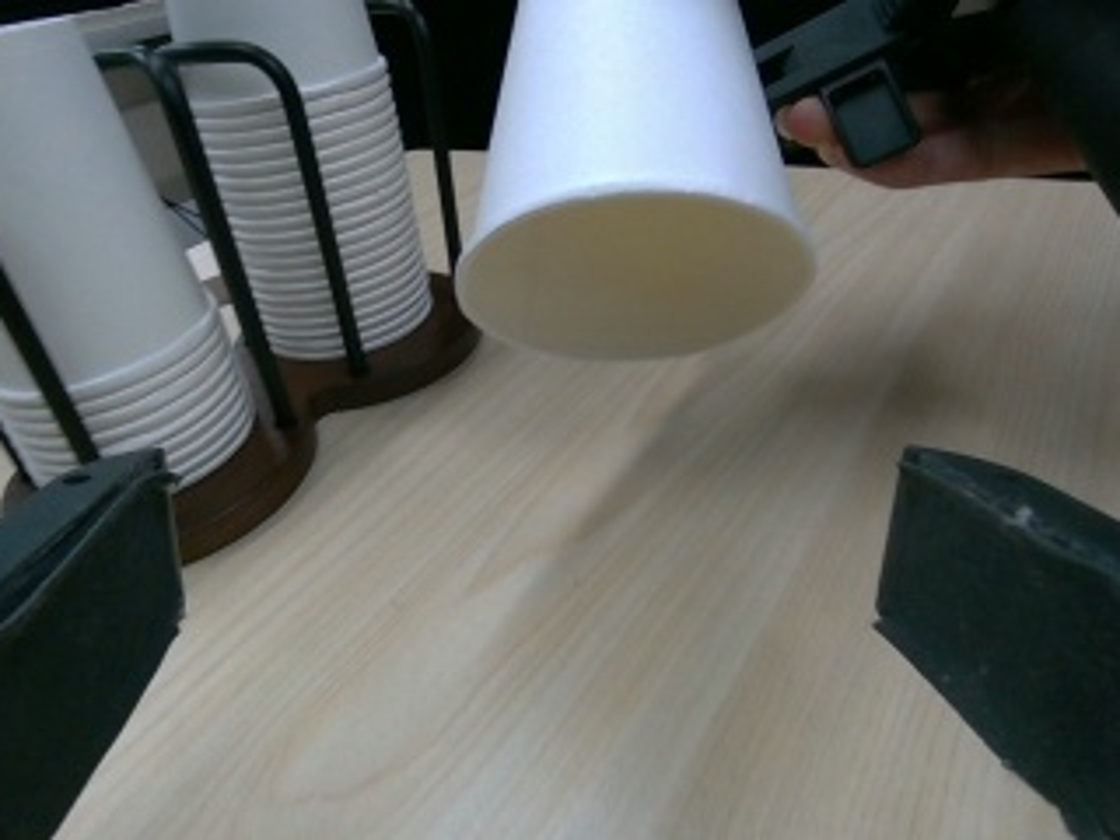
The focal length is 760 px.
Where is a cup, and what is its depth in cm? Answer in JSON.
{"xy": [642, 253], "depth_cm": 15.4}
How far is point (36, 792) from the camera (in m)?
0.07
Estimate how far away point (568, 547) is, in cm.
21.4
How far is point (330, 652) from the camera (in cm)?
19.4
